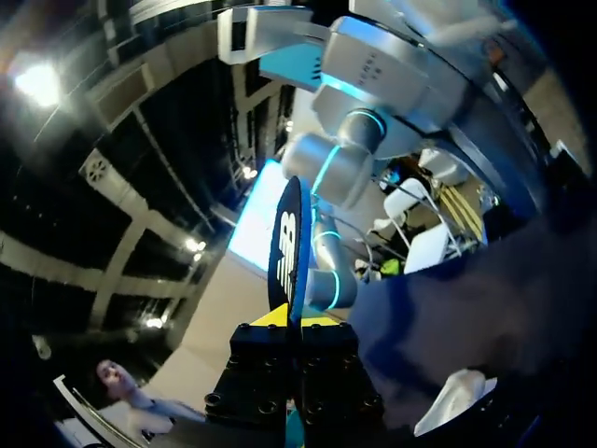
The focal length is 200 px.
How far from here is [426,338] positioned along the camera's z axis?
39.1 centimetres

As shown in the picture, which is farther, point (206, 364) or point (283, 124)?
point (283, 124)

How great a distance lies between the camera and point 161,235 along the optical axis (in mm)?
4006

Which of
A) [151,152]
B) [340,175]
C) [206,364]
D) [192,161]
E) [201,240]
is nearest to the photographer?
[340,175]

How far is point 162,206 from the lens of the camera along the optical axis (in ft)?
12.258

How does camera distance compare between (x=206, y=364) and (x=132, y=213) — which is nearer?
(x=206, y=364)

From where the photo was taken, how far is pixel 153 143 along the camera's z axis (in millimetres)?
2803

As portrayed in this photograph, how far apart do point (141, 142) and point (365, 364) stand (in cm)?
425.2

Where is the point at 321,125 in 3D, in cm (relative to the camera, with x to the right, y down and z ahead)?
(7.8, -33.1, 57.1)

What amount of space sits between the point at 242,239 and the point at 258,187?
56.8 cm

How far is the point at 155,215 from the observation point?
3.623 m

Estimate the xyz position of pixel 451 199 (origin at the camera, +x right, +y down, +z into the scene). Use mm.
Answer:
(1633, -311, 1611)

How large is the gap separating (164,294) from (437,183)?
262.33 inches

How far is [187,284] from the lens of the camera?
5028 millimetres

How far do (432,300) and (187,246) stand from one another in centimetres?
573.8

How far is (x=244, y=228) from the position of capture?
77.84 inches

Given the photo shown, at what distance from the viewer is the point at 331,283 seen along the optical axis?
465mm

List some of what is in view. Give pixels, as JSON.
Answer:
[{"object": "shoe", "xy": [457, 399]}, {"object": "insole", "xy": [286, 245]}]
